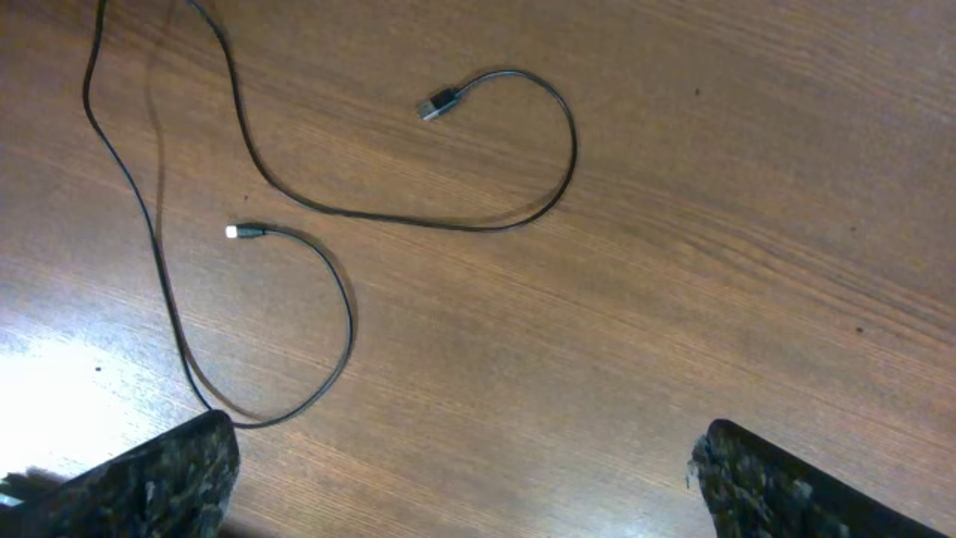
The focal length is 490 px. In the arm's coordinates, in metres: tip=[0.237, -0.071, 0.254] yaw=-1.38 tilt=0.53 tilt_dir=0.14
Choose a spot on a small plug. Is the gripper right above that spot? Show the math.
Small plug: at (442, 102)
Where the gripper would land: (467, 341)
Gap right in the picture ≈ -0.020 m
Gap up in the picture ≈ 0.180 m
Picture right, in the arm's axes = (cos(yaw), sin(yaw)) = (cos(-1.38), sin(-1.38)) = (0.190, -0.982)
Picture up, in the arm's axes = (-sin(yaw), cos(yaw)) = (0.982, 0.190)
Move = gap right × picture right + gap up × picture up = -0.020 × (0.190, -0.982) + 0.180 × (0.982, 0.190) = (0.173, 0.054) m
New position = tip + move = (0.237, -0.071) + (0.173, 0.054) = (0.410, -0.017) m
Distance to move = √(0.173² + 0.054²) = 0.181 m
Lined up (within 0.02 m)? 0.181 ≥ 0.02, so no
